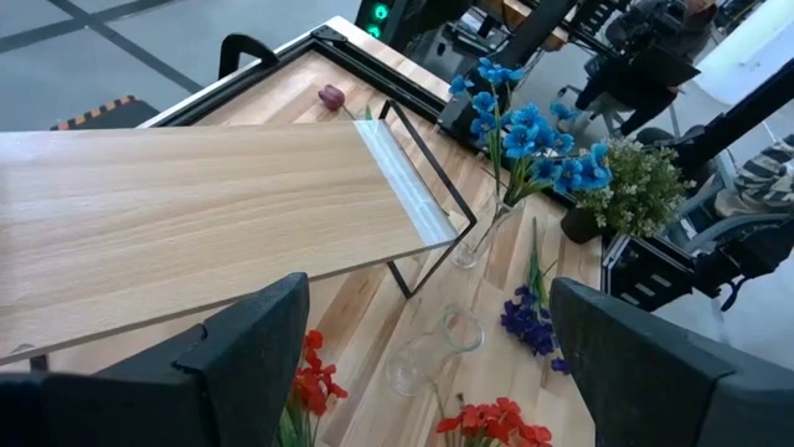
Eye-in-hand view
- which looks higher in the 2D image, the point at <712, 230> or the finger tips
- the point at <712, 230>
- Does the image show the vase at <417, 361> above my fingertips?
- no
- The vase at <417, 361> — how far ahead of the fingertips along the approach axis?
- 0.30 m
